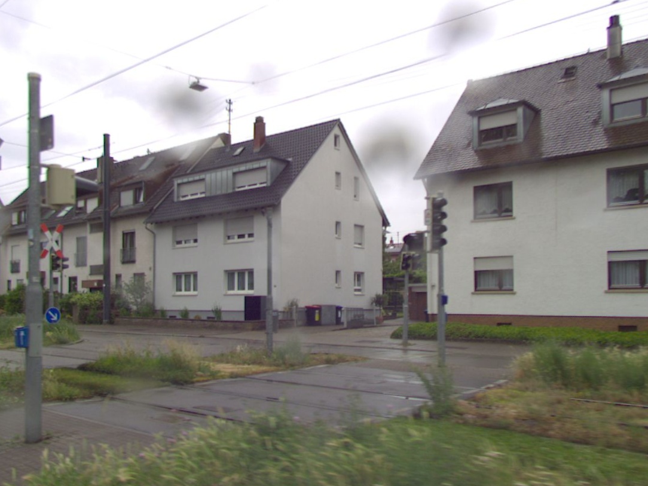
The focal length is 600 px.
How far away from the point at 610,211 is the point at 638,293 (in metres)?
2.85

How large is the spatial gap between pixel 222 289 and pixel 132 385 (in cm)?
2268

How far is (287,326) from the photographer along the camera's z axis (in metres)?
29.0

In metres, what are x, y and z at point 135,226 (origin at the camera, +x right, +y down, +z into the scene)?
(-12.13, -0.99, 37.87)

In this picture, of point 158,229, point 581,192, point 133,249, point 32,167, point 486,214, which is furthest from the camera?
point 133,249

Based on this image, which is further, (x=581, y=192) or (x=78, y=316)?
(x=78, y=316)

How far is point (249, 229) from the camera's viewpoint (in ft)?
104

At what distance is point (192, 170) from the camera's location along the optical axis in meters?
39.5

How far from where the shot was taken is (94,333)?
30.7 meters

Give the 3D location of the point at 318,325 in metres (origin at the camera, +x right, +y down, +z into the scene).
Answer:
(-0.34, 4.25, 31.30)

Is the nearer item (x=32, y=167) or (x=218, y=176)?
(x=32, y=167)

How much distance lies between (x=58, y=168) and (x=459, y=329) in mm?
17319

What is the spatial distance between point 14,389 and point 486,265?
1832cm

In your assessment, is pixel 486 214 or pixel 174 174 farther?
pixel 174 174

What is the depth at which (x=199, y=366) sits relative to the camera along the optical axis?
434 inches

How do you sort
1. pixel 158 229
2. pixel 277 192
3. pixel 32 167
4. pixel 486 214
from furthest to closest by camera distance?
pixel 158 229 → pixel 277 192 → pixel 486 214 → pixel 32 167

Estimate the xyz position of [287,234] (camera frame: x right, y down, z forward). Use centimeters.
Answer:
(-190, -42, 3058)

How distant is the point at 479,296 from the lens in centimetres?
2355

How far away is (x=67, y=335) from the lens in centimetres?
2114

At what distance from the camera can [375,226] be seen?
37.4 m

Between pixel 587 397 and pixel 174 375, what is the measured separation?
6995 millimetres

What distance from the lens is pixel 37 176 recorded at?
19.6 ft

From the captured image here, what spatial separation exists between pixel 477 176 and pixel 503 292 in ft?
14.8
